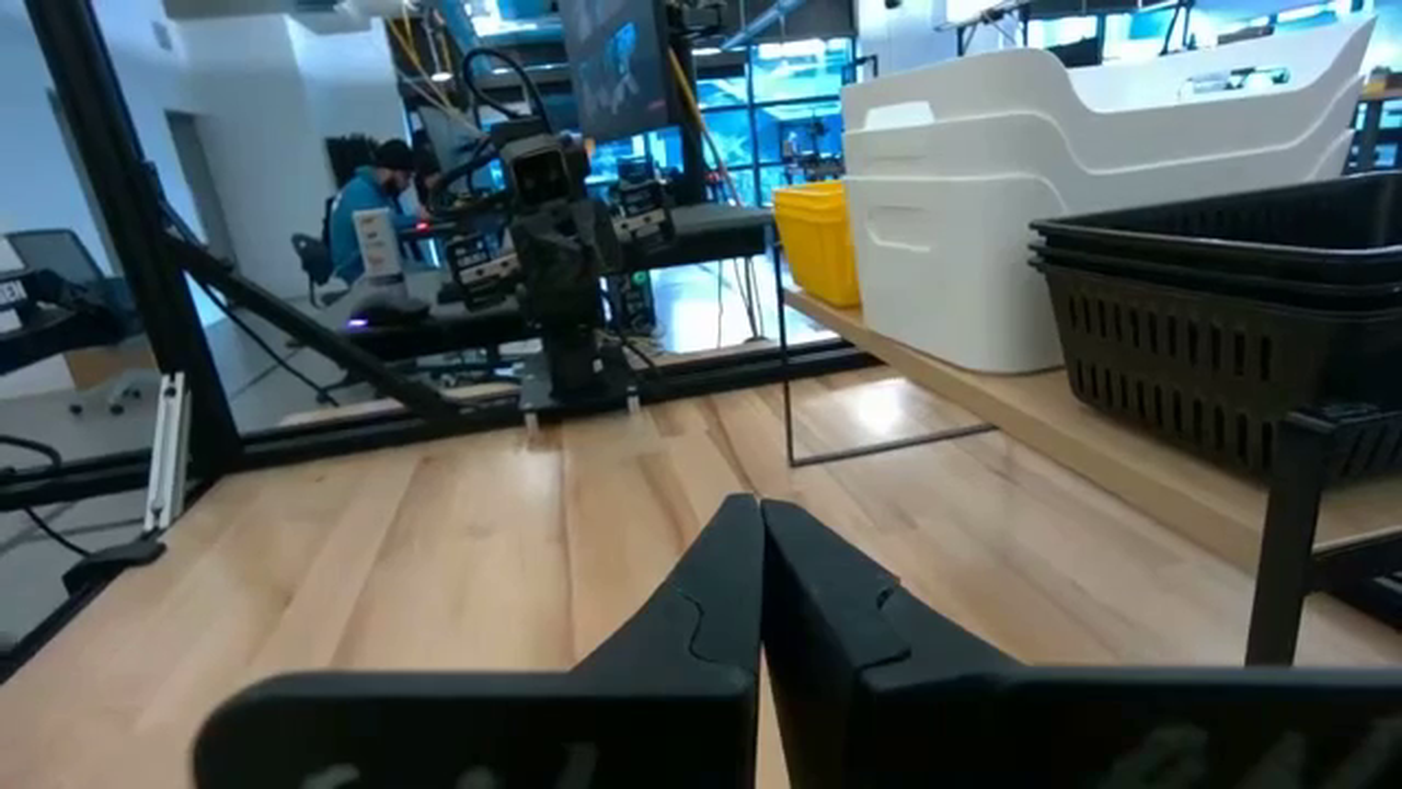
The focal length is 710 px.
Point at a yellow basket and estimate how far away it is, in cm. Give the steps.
Location: (811, 207)
Edges: (807, 184), (825, 301)
Apparent span = sqrt((825 - 807)^2 + (301 - 184)^2) = 118 px
Actual span: about 7.7 cm
Distance = focal length * actual span / apparent span = 710 * 7.7 / 118 = 46.3 cm
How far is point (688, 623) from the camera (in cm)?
6.6
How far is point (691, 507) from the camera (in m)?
0.525
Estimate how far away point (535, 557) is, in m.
0.479
